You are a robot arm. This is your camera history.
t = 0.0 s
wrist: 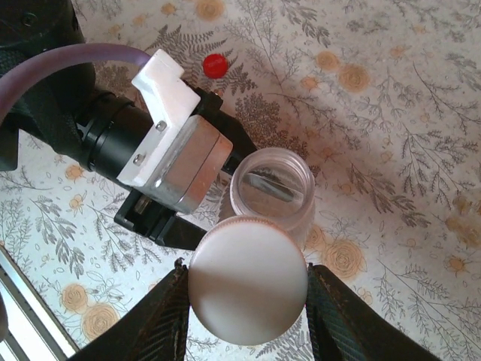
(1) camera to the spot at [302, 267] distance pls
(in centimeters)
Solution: As far as I can tell, the spot at [302, 267] is 9.3 centimetres from the camera.
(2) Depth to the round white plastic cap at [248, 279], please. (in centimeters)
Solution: The round white plastic cap at [248, 279] has a depth from the camera of 9.3 centimetres.
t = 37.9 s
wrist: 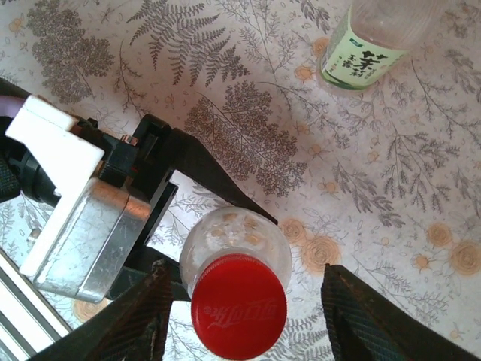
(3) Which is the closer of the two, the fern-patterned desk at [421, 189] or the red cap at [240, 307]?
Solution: Between the fern-patterned desk at [421, 189] and the red cap at [240, 307], the one more in the foreground is the red cap.
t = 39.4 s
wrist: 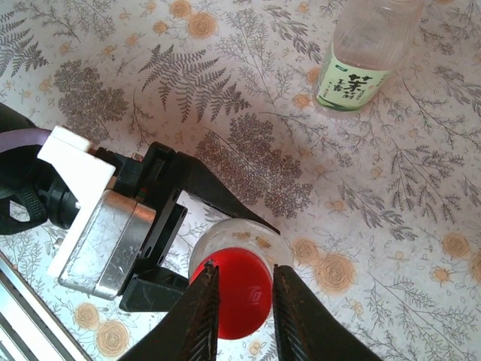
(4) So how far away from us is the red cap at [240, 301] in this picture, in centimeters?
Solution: The red cap at [240, 301] has a depth from the camera of 9.9 centimetres.
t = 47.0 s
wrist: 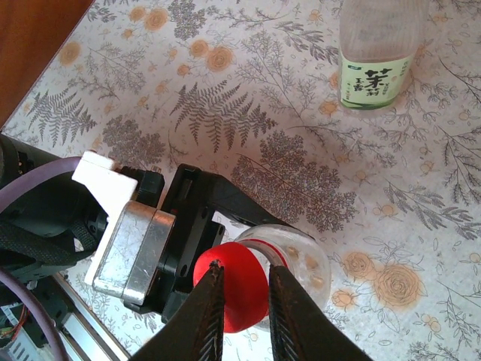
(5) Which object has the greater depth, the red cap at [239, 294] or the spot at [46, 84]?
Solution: In terms of distance to the camera, between the red cap at [239, 294] and the spot at [46, 84] the larger belongs to the spot at [46, 84].
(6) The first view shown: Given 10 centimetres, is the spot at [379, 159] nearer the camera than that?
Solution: Nope
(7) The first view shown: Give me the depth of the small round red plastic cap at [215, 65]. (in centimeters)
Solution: The depth of the small round red plastic cap at [215, 65] is 36.1 centimetres.
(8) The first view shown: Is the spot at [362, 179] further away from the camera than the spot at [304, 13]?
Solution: Nope
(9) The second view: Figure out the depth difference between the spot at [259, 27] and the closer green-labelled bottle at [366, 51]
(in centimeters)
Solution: Seen from the camera, the spot at [259, 27] lies further off than the green-labelled bottle at [366, 51] by about 10.9 centimetres.
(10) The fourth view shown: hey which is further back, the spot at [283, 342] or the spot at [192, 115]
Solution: From the camera's viewpoint, the farther of the spot at [283, 342] and the spot at [192, 115] is the spot at [192, 115].
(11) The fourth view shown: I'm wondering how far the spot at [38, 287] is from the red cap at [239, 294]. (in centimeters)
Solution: The actual distance between the red cap at [239, 294] and the spot at [38, 287] is close to 43.7 centimetres.
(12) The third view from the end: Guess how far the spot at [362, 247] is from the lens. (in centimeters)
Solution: The distance from the camera to the spot at [362, 247] comes out to 33.6 centimetres.
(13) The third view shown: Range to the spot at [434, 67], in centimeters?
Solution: The spot at [434, 67] sits 37.3 centimetres from the camera.
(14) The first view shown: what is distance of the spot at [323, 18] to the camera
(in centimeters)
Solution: From where the picture was taken, the spot at [323, 18] is about 38.5 centimetres away.
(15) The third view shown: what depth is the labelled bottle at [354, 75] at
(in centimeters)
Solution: Along the camera's viewing axis, the labelled bottle at [354, 75] is 26.3 centimetres out.
